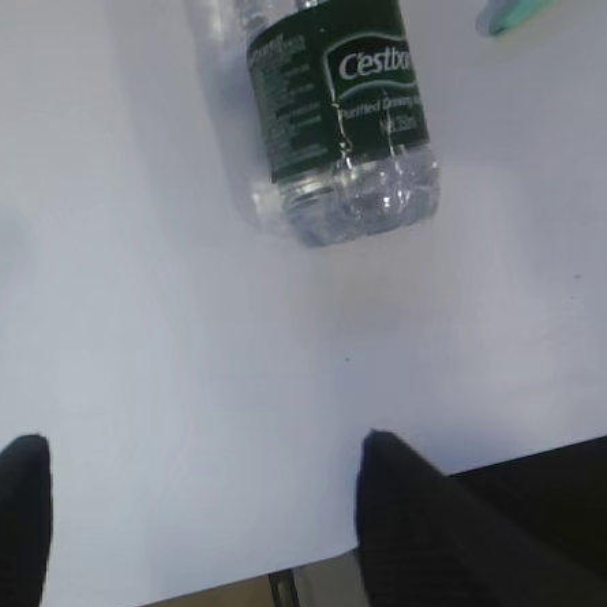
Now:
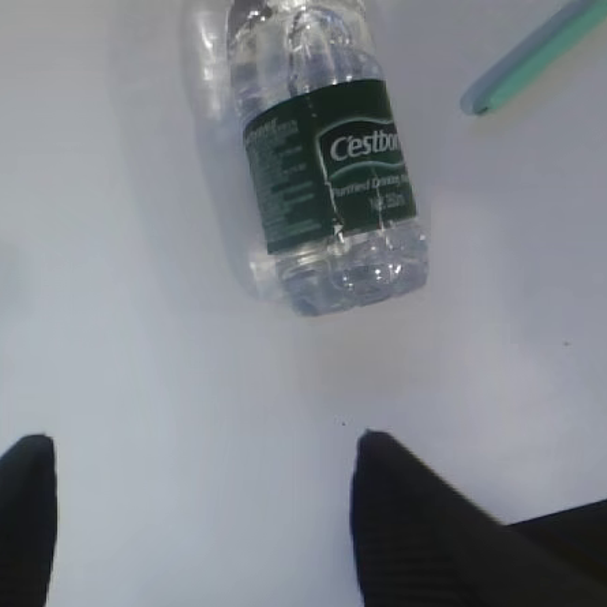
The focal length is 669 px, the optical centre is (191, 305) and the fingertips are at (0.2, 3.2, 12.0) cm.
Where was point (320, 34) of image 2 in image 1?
out of view
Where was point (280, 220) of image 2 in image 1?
[285, 146]
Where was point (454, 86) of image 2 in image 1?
[470, 4]
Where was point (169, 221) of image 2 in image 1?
[169, 149]
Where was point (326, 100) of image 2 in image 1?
[335, 13]
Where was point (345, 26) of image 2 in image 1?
out of view
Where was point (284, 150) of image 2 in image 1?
[290, 69]
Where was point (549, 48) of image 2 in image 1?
out of view
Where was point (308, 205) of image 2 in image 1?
[315, 128]
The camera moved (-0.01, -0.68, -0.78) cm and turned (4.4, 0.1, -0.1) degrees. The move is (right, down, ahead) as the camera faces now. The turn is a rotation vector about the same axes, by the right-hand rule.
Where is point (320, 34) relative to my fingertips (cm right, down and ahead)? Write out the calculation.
Same point in image 1: out of view, so can't triangulate
Depth by eye ≈ 25.1 cm
Right of the camera = (x - centre x) * depth / focal length = (320 - 191) * 25.1 / 669 = 4.8 cm
Down from the camera = (y - centre y) * depth / focal length = (34 - 305) * 25.1 / 669 = -10.2 cm
Offset = (right, down, depth) - fingertips = (4.8, -10.2, 25.1) - (0.2, 3.2, 12.0) = (4.6, -13.4, 13.1) cm
Between the fingers? no
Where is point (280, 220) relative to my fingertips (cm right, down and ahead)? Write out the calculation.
Same point in image 1: (285, 146)
Lens distortion: small
With the camera's turn undone = (285, 146) rotated by (-4.4, -0.1, 0.1) degrees = (283, 200)
Parallax in y = 200 - 220 = -20 px
Pixels from centre = 200 - 305 = -105 px
Depth = (focal length * move down - pixels from centre * move ahead) / parallax = (669 * (-0.68) - (-105) * (-0.78)) / (-20) = (-454.92 - 81.9) / (-20) = -536.82 / (-20) = 26.8 cm
Right of the camera = (x - centre x) * depth / focal length = (280 - 191) * 26.8 / 669 = 3.6 cm
Down from the camera = (y - centre y) * depth / focal length = (220 - 305) * 26.8 / 669 = -3.4 cm
Offset = (right, down, depth) - fingertips = (3.6, -3.4, 26.8) - (0.2, 3.2, 12.0) = (3.4, -6.6, 14.8) cm
Between the fingers? no
